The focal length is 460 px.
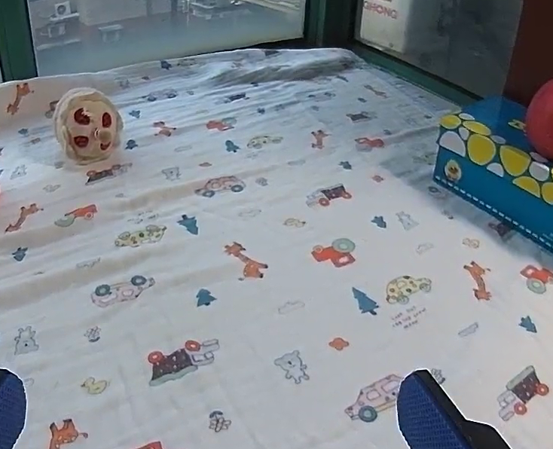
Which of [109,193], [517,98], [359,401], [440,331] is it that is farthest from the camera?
[517,98]

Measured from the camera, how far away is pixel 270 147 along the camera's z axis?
1.907 feet

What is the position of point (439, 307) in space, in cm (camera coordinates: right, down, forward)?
(14.2, 6.9, 37.9)

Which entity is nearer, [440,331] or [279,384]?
[279,384]

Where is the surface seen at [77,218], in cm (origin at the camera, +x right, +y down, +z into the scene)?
(-20.0, -0.8, 44.1)

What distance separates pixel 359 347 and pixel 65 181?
0.37 metres

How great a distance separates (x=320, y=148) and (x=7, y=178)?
0.40 metres

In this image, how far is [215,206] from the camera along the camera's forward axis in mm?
473

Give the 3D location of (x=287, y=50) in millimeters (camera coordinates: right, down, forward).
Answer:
(28, -343, 874)

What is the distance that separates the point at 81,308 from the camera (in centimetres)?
35.0

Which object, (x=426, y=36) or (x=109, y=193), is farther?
(x=426, y=36)

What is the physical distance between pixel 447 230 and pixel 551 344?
0.17m

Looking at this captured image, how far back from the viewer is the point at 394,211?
48.9 cm

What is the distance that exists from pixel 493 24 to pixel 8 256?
132.2 cm

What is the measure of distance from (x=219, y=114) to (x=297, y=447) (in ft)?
1.63

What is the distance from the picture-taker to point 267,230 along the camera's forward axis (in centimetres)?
44.8

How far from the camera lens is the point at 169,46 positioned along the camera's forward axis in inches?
30.59

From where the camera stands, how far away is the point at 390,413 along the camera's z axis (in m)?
0.30

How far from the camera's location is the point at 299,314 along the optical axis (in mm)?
366

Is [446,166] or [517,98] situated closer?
[446,166]

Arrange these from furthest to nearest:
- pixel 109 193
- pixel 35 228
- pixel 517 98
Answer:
1. pixel 517 98
2. pixel 109 193
3. pixel 35 228

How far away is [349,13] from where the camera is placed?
924 millimetres

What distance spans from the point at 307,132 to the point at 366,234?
22.2 cm
